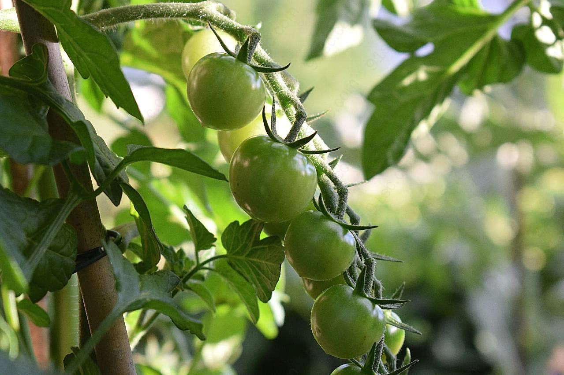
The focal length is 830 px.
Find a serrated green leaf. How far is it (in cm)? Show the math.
Location: (173, 160)
Edge pixels: (129, 150), (224, 175)
Apparent size = sqrt((224 - 129)^2 + (175 - 150)^2) = 98 px
True size ≈ 3.1 cm
Distance = focal length * true size / apparent size = 830 * 3.1 / 98 = 26.3 cm
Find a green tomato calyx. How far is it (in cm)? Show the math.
Location: (248, 53)
Edge pixels: (207, 23), (281, 71)
Apparent size = sqrt((281 - 207)^2 + (71 - 23)^2) = 88 px
True size ≈ 2.9 cm
Distance = focal length * true size / apparent size = 830 * 2.9 / 88 = 27.4 cm
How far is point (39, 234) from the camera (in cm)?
25.3
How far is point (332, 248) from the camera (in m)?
0.270
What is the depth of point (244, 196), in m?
0.272
